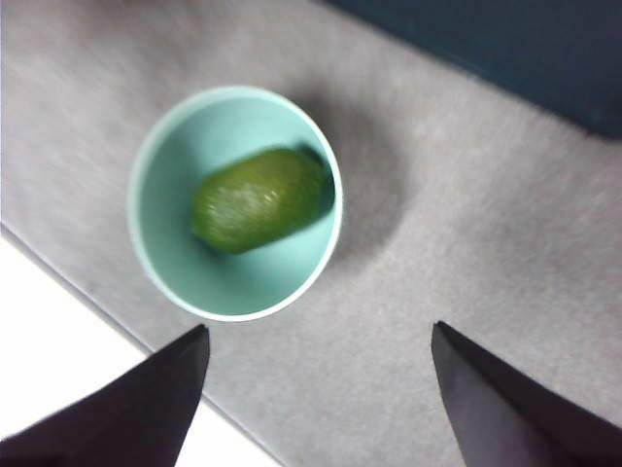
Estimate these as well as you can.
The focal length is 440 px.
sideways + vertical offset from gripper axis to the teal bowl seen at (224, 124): 55 millimeters to the left, 39 millimeters up.
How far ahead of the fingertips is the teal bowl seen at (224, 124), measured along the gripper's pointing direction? ~151 millimeters.
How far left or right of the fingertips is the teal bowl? 55 millimeters to the left.
